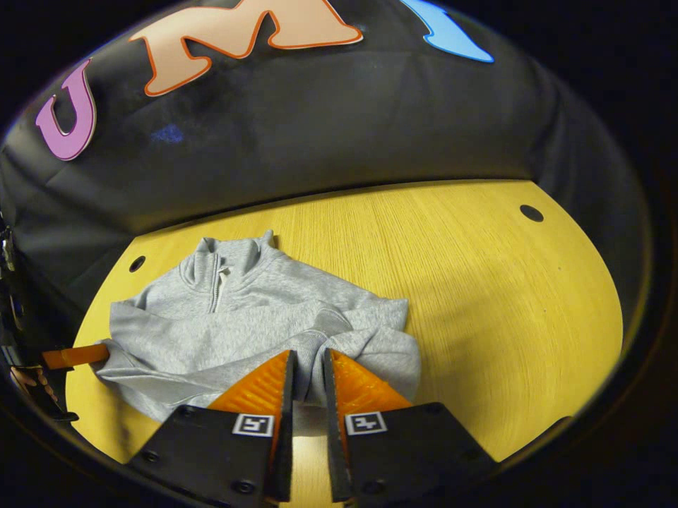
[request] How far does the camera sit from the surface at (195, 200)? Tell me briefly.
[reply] Its depth is about 381 millimeters.
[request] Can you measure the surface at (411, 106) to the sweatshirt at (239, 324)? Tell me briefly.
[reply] It comes to 413 millimeters.
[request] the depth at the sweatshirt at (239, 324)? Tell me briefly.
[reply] Close to 228 millimeters.
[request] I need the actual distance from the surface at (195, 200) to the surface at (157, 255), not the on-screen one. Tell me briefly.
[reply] They're about 167 millimeters apart.
